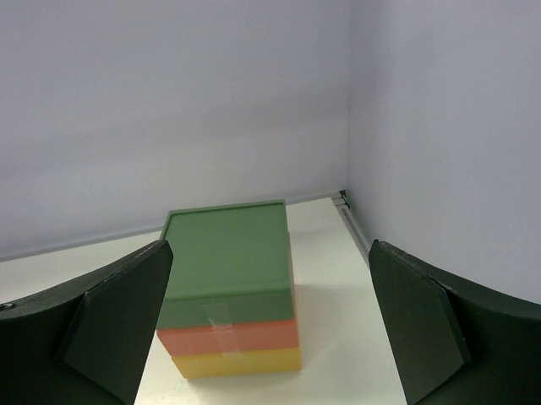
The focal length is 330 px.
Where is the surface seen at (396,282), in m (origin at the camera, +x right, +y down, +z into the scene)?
(0.045, 0.028, 0.116)

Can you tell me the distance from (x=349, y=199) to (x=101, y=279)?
34.64 inches

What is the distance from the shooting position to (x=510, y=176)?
13.75 inches

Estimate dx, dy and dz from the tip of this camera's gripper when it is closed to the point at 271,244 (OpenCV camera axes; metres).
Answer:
(0.006, 0.040, 0.324)

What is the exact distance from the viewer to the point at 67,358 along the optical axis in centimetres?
7.6

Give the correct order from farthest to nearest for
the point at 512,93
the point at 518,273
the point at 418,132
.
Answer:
the point at 418,132, the point at 518,273, the point at 512,93

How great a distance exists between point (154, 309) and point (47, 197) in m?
0.836

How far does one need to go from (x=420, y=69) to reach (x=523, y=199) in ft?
0.761

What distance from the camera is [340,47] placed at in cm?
70.5

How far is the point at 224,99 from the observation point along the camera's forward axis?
2.403 feet

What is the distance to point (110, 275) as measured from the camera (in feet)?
0.328

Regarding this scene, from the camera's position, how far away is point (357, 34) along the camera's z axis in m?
0.653

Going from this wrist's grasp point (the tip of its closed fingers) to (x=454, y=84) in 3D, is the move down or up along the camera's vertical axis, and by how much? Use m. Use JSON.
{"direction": "up", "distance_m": 0.164}

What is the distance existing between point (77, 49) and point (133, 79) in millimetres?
109

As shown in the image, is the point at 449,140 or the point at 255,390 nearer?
the point at 449,140

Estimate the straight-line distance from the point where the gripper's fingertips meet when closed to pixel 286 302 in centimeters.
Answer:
30.7

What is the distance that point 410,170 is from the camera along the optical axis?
558 mm

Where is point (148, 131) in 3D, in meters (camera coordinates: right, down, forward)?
(-0.268, -0.158, 0.747)

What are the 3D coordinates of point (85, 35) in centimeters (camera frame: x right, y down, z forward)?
(-34.1, -31.0, 61.7)

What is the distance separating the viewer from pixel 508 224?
0.365 meters

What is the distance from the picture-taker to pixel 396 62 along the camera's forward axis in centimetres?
53.0

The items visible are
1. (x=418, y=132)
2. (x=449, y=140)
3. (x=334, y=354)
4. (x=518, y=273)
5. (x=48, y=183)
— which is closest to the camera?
(x=518, y=273)

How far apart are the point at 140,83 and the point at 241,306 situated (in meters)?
0.511

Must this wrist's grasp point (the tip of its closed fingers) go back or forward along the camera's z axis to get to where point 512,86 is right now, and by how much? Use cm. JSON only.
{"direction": "forward", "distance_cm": 17.5}

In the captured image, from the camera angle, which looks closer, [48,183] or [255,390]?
[255,390]

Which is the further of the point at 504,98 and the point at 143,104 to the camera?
the point at 143,104

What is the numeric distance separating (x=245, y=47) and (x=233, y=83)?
0.249 feet
